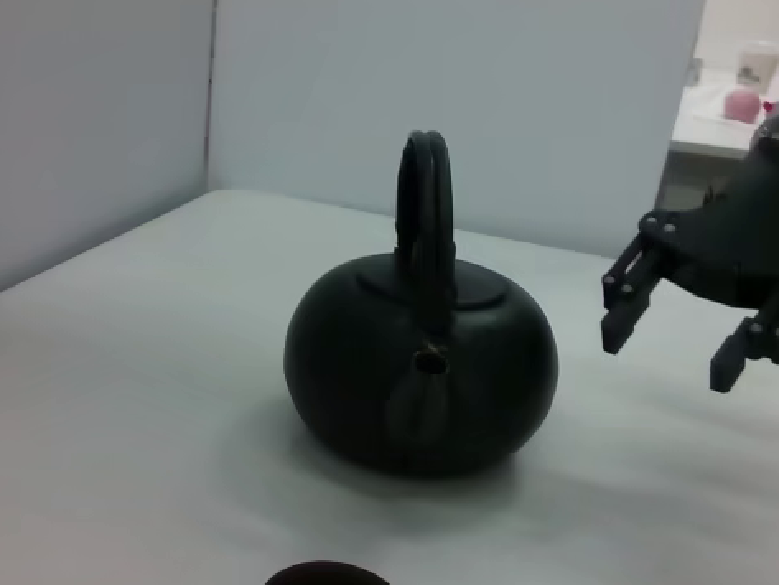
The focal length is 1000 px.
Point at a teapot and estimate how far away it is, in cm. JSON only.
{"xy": [420, 358], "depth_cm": 42.8}
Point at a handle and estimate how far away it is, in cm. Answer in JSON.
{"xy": [424, 188], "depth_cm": 42.4}
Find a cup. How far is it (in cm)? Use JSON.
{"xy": [760, 56], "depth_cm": 213.3}
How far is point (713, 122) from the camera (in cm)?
190.2
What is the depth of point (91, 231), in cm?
74.8
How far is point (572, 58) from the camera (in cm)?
81.6
